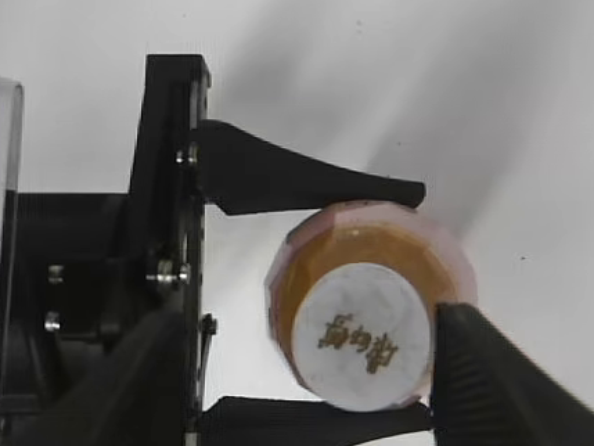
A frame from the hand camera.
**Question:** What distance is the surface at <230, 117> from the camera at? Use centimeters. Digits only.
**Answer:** 37.3

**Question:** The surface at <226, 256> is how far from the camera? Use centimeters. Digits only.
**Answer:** 37.4

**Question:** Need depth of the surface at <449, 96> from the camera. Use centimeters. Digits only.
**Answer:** 35.4

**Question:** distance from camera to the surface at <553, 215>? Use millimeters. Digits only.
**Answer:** 347

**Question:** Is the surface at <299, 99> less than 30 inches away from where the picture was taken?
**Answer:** yes

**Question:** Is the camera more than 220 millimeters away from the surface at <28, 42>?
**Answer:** yes

